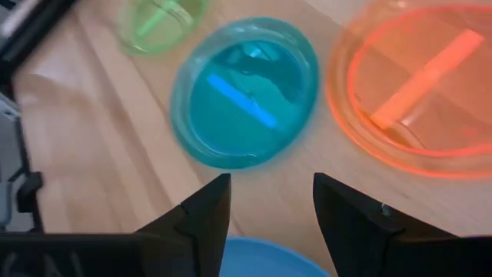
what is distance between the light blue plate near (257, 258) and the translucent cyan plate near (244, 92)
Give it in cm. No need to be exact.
15 cm
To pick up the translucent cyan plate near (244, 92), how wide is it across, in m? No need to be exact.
0.16 m
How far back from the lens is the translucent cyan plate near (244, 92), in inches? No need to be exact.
10 in
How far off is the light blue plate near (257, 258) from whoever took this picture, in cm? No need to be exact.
19 cm
